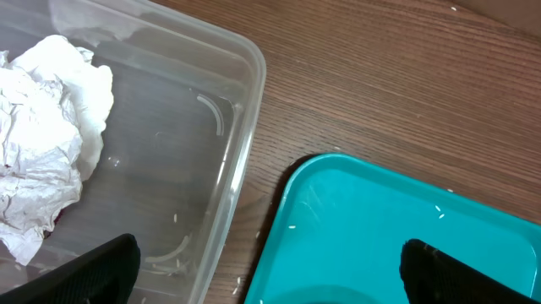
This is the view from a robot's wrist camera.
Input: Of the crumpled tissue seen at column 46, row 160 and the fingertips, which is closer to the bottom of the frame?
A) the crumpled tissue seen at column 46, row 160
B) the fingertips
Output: B
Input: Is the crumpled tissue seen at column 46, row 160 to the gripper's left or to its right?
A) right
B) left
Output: B
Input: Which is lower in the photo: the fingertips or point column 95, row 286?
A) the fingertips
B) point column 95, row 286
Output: B
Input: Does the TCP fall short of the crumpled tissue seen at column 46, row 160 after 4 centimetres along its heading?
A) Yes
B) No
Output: A
